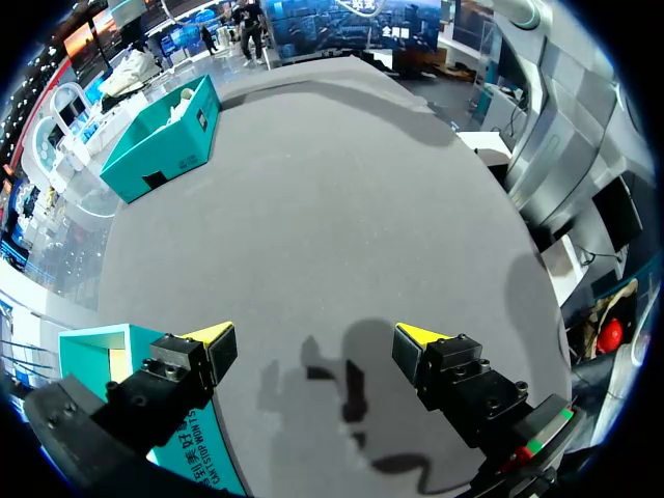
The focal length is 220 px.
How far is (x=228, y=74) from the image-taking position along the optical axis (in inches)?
119.10

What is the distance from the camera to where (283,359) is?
0.256 metres

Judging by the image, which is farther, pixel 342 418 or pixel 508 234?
pixel 508 234

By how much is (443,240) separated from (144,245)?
0.581 metres

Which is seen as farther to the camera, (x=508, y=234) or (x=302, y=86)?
(x=302, y=86)

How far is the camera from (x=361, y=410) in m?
0.217

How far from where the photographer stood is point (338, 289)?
0.291 meters

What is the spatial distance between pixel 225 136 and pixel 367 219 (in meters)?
0.443

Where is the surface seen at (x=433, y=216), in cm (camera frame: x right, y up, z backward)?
(17.9, 5.1, -32.7)

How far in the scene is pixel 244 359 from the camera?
0.258m

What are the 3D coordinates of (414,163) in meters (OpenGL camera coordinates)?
(0.177, 0.164, -0.381)

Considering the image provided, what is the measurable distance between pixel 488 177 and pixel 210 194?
1.923ft

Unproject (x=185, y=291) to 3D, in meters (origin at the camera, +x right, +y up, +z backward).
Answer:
(-0.231, -0.073, -0.310)

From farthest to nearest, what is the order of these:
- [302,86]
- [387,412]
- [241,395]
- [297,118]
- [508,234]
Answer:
[302,86] > [297,118] > [508,234] > [241,395] > [387,412]

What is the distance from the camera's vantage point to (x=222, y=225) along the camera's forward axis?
35.8cm

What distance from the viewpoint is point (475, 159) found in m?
0.381

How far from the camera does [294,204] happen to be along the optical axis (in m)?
0.361

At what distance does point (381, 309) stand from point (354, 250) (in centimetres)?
9.3

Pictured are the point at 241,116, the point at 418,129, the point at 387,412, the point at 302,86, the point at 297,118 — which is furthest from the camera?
the point at 302,86

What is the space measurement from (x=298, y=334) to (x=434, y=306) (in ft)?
0.614

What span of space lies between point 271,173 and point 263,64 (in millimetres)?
4292

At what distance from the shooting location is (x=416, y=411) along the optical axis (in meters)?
0.206

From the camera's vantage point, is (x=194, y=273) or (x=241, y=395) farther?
(x=194, y=273)
